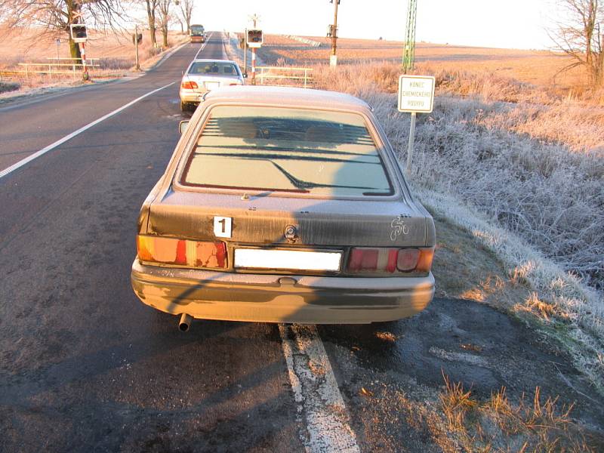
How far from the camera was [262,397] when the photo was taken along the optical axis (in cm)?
267

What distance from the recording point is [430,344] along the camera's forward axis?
10.8ft

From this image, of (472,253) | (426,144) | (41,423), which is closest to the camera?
(41,423)

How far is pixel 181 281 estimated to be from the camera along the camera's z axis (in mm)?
2758

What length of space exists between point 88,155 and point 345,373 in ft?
23.0

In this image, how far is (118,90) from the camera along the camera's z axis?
20828 millimetres

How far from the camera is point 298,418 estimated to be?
2.51 meters

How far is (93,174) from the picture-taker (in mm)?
7242

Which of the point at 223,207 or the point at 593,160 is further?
the point at 593,160

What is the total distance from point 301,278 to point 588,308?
2.73 metres

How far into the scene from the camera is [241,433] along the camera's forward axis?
2.39 meters

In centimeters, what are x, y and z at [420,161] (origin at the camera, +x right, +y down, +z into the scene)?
(243, -133, 1007)

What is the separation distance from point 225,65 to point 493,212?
969cm

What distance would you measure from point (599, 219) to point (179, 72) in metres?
31.6

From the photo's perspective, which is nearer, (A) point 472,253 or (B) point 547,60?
(A) point 472,253

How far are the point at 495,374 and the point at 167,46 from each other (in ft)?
224

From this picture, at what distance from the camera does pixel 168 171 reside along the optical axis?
3.06 meters

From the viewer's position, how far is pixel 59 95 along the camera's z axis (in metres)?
18.3

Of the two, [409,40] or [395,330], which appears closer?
[395,330]

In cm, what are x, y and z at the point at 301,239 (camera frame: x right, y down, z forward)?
(0, 7, 274)

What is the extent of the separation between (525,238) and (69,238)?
648 centimetres

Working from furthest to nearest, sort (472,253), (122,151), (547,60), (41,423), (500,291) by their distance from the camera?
(547,60) → (122,151) → (472,253) → (500,291) → (41,423)

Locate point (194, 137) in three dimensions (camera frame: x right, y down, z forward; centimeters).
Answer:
(-72, -60, 328)
